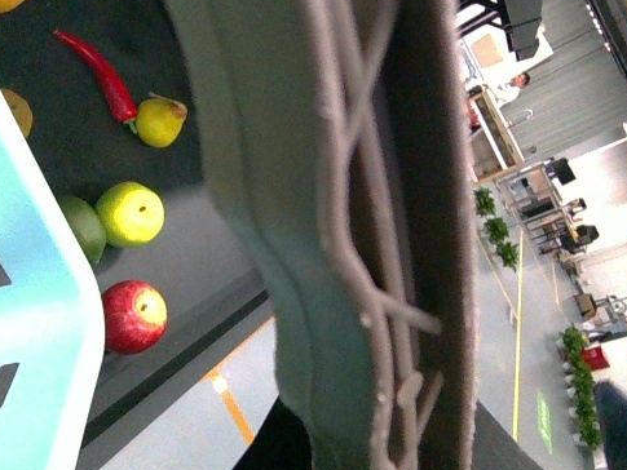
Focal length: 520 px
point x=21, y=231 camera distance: 9 in
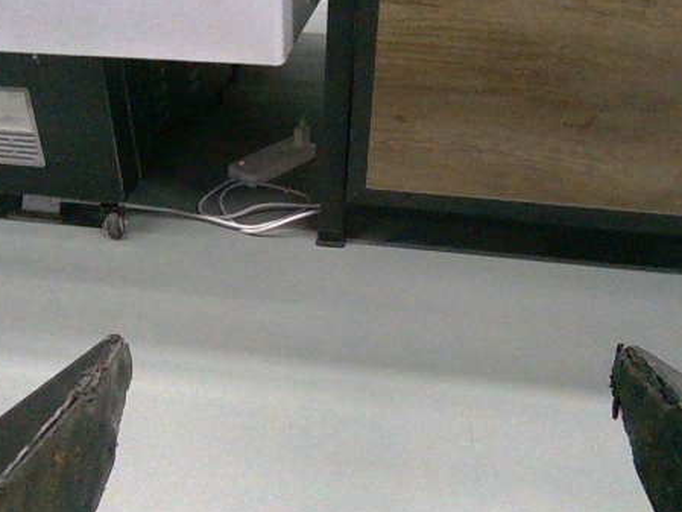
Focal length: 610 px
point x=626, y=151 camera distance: 36 in
